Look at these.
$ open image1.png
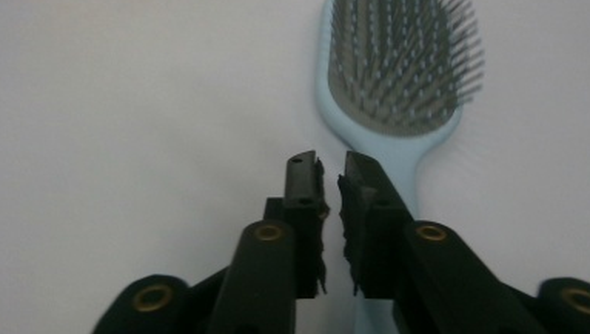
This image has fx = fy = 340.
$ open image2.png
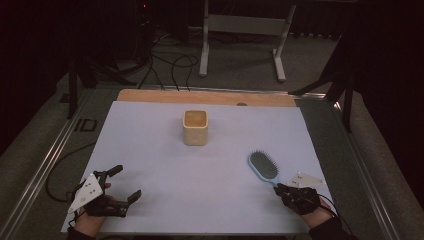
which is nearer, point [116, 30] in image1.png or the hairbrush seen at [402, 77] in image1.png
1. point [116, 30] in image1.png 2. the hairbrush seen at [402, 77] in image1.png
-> 2.
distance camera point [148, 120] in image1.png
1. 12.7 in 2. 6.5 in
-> 2.
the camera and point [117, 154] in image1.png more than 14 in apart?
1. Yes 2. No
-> 2.
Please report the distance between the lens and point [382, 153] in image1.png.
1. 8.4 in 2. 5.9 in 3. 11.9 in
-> 2.
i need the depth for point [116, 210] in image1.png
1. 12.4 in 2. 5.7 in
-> 2.
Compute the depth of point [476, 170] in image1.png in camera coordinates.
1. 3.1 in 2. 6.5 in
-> 2.
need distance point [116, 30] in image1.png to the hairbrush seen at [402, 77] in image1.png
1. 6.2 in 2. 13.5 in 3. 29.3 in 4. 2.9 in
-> 1.
